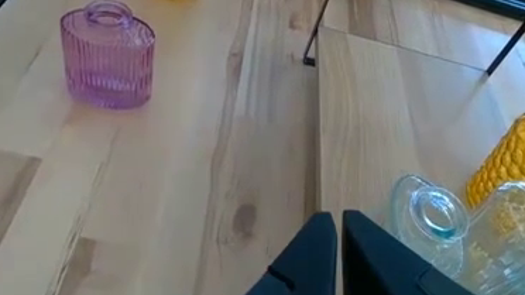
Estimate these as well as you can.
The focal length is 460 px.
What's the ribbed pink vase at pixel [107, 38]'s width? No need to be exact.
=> 7 centimetres
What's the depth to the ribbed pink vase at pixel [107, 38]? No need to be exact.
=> 34 centimetres
